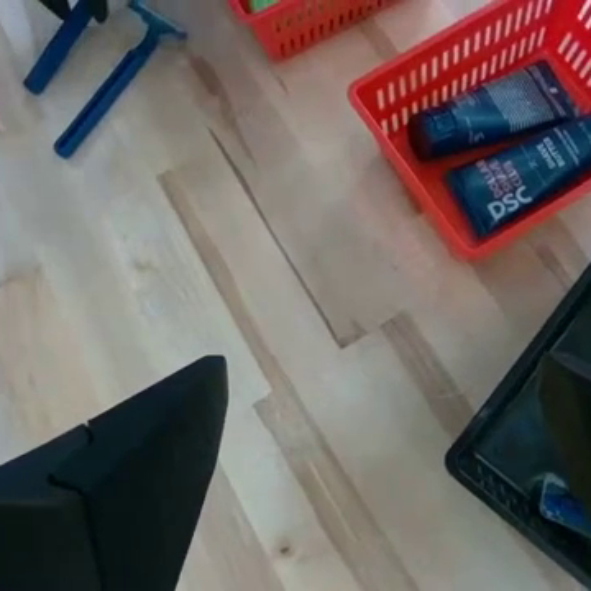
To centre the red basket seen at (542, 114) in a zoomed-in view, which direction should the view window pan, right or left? right
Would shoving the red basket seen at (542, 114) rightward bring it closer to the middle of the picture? no
